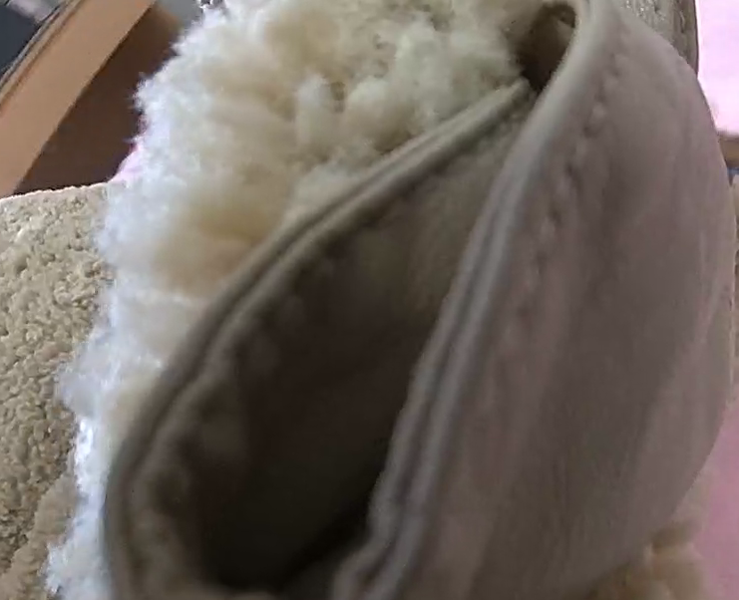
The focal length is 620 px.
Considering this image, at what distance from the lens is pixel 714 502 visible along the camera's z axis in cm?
19.9

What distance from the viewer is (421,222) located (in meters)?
0.05

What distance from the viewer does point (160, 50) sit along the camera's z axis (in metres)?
1.37

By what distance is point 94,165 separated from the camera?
1584 millimetres
